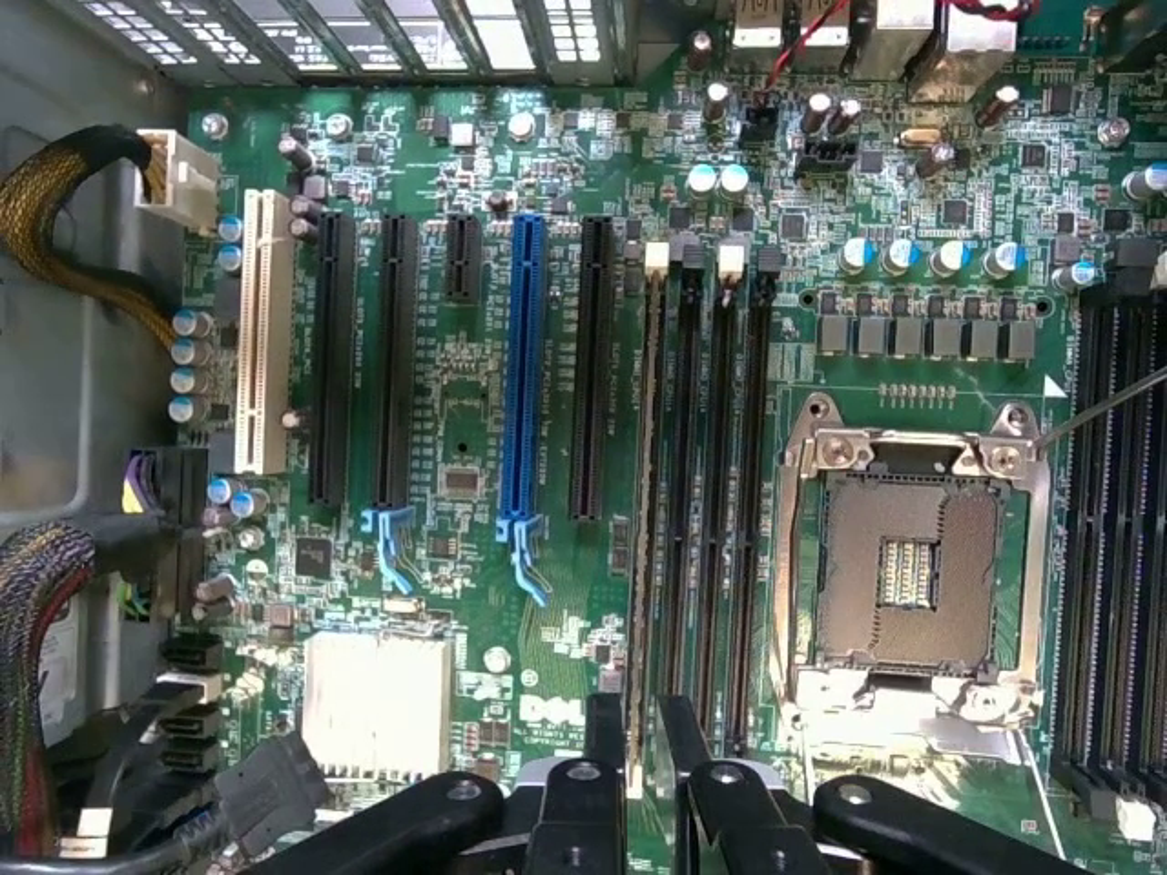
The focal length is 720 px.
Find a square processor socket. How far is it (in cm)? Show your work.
Location: (908, 569)
Opposite edges: (902, 673), (915, 477)
Size in pixels = √((915 - 902)² + (673 - 477)²) = 196 px
Real size ≈ 5.8 cm
Distance from the camera = focal length · real size / size in pixels = 720 · 5.8 / 196 = 21.3 cm
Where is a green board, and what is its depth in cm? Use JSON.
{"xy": [609, 150], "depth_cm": 21.8}
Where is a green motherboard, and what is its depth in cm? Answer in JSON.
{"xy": [646, 587], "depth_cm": 21.8}
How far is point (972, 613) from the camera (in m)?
0.208
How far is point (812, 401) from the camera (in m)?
0.213
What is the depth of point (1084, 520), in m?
0.201
